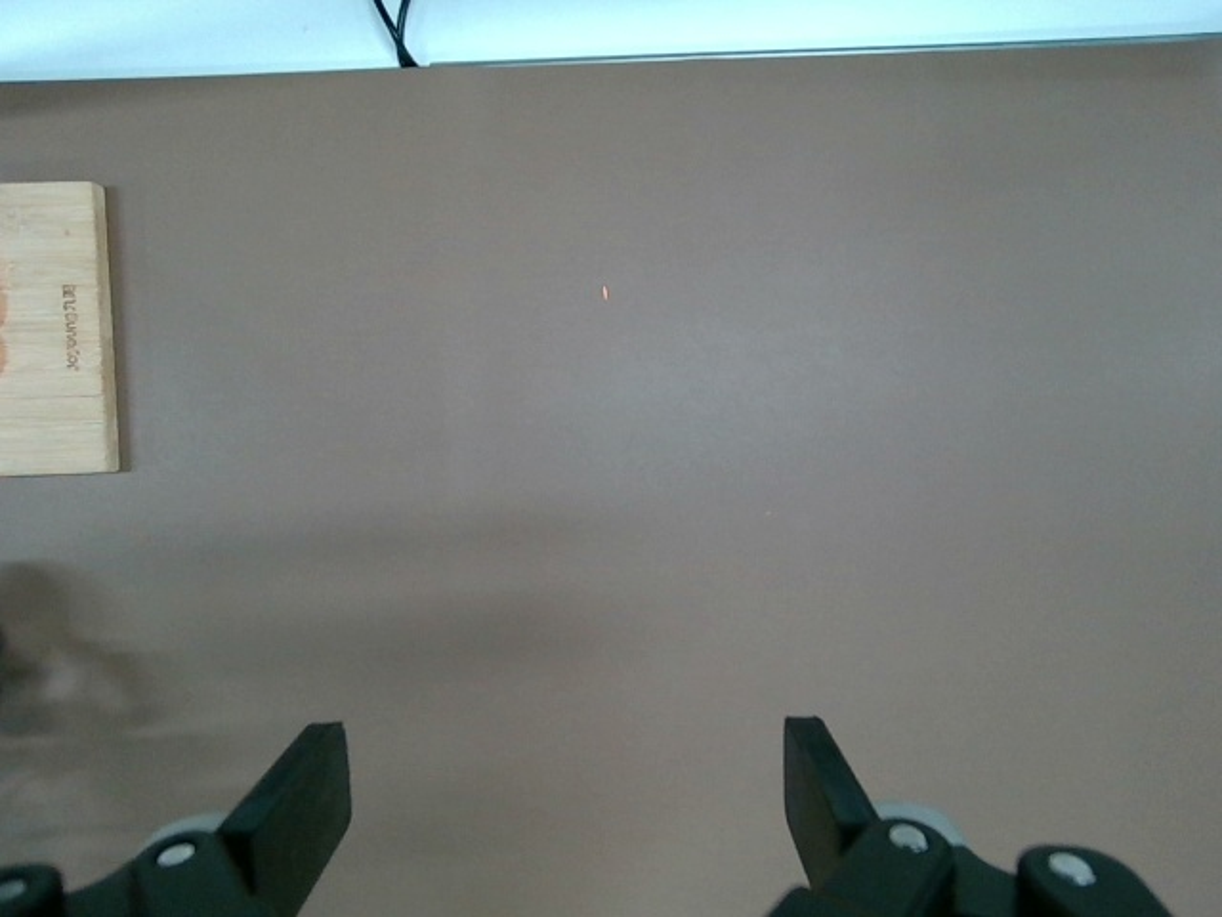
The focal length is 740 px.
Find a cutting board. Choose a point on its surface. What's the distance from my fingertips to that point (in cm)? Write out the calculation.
Where the fingertips would meet: pixel (567, 730), depth ≈ 16.4 cm
Cutting board: pixel (58, 352), depth ≈ 59.8 cm
Forward = object depth − fingertip depth = 59.8 − 16.4 = 43.4 cm
Right of the fingertips ≈ -44.5 cm
Down from the fingertips ≈ -14.9 cm
Distance = √(forward² + right² + down²) = √(43.4² + (-44.5)² + (-14.9)²) = 63.9 cm
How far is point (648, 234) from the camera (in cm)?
61.8
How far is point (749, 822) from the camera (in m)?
0.64
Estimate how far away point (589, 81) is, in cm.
61.3
